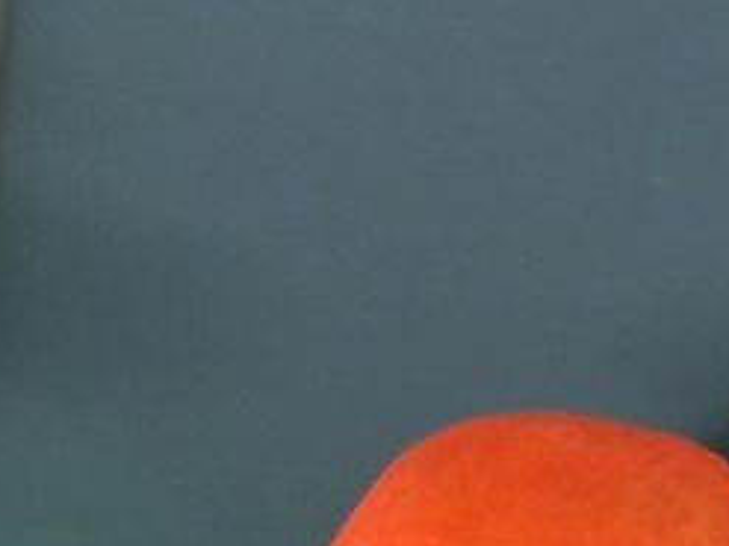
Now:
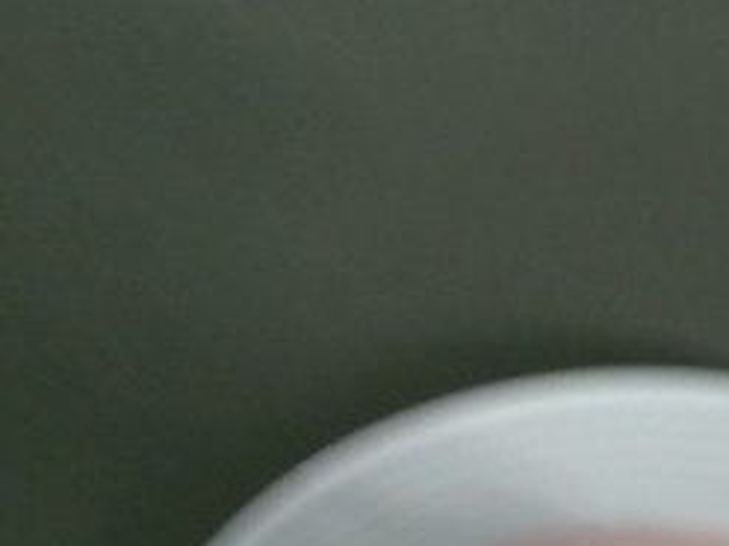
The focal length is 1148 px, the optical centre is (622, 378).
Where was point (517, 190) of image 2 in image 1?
out of view
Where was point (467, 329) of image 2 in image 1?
out of view
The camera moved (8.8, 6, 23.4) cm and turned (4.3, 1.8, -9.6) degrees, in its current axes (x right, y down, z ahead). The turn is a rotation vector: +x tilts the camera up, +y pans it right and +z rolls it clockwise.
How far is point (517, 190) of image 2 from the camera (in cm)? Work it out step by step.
Match in image 1: out of view, so can't triangulate
Depth ≈ 21.5 cm
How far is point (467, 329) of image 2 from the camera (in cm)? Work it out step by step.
Match in image 1: out of view, so can't triangulate
Depth ≈ 22.4 cm
